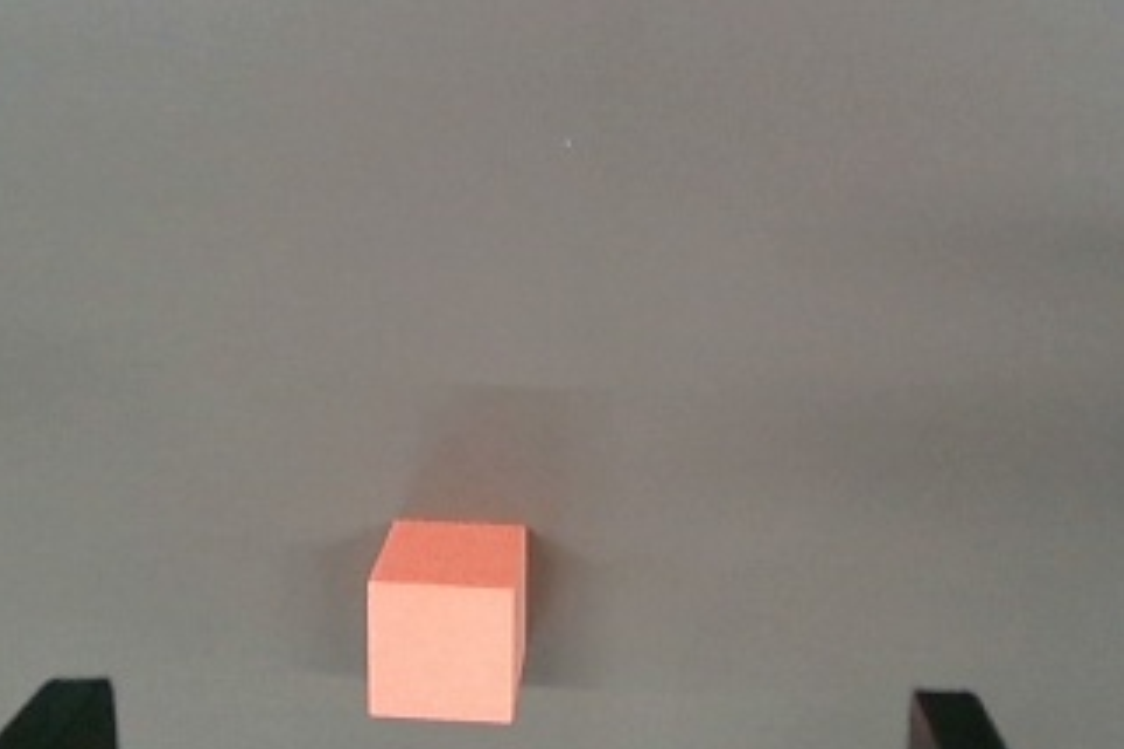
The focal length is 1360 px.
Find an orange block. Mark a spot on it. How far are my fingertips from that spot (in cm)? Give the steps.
Where the fingertips would meet: at (525, 715), depth ~ 16.4 cm
Orange block: at (446, 600), depth ~ 55.9 cm
Forward = object depth - fingertip depth = 55.9 - 16.4 = 39.5 cm
Right of the fingertips ~ -5.9 cm
Down from the fingertips ~ 9.6 cm
Distance = sqrt(forward**2 + right**2 + down**2) = sqrt(39.5**2 + (-5.9)**2 + 9.6**2) = 41.1 cm
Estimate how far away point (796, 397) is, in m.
0.591
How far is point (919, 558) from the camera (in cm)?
60.9
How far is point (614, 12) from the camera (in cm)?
55.0
